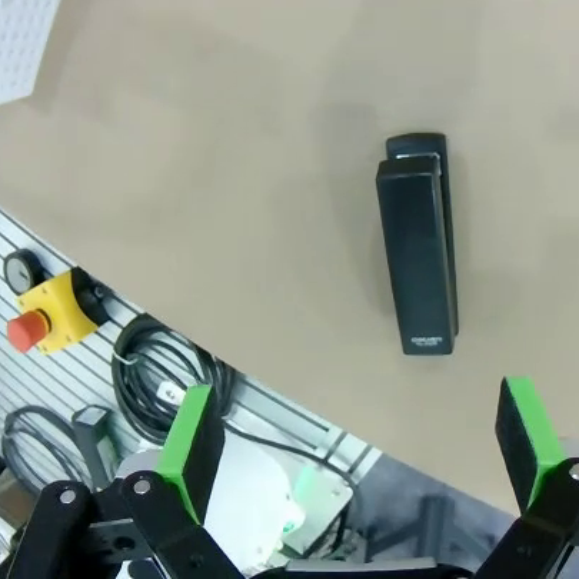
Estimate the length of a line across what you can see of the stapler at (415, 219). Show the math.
Real size ~ 12.0 cm
Opposite edges: (409, 133), (425, 354)
Size in the image = sqrt((425 - 409)**2 + (354 - 133)**2) = 222 px
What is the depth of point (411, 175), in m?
0.231
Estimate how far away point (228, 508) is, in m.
0.461
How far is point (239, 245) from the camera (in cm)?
32.4
